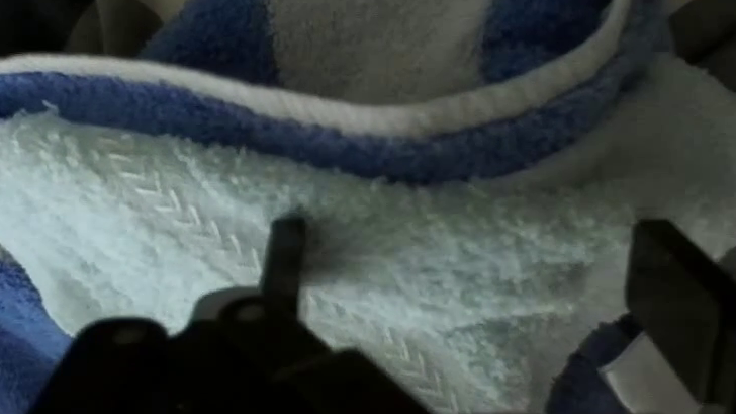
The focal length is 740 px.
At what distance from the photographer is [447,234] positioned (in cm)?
15.2

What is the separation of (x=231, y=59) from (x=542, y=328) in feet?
0.39

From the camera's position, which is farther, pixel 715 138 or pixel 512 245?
pixel 715 138

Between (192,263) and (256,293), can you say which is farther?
(192,263)

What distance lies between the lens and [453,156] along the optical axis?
0.508 feet

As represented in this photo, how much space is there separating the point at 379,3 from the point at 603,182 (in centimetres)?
8.3

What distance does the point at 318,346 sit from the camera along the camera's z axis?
0.362 ft

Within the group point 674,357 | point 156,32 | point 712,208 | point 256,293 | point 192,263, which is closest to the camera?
point 256,293

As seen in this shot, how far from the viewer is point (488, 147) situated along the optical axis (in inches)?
6.11

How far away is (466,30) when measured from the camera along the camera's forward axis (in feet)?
0.65

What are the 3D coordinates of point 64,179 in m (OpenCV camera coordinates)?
(-0.072, -0.006, 0.173)

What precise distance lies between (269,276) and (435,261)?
0.04m

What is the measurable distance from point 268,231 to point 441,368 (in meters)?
0.06

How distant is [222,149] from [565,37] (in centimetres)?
9.1

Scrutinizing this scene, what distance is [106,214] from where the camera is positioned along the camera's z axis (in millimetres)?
171

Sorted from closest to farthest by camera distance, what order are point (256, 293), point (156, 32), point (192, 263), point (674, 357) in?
point (256, 293), point (674, 357), point (192, 263), point (156, 32)

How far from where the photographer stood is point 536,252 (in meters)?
0.16

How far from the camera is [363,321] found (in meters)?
0.18

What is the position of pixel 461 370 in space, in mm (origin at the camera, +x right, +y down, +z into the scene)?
(24, 41, 192)

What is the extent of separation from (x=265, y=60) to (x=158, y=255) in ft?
0.25

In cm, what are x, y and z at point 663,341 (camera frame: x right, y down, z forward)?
(5.8, 2.6, 15.1)

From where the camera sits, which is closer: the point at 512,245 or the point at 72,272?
the point at 512,245

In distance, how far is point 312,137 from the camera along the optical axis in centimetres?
15.7
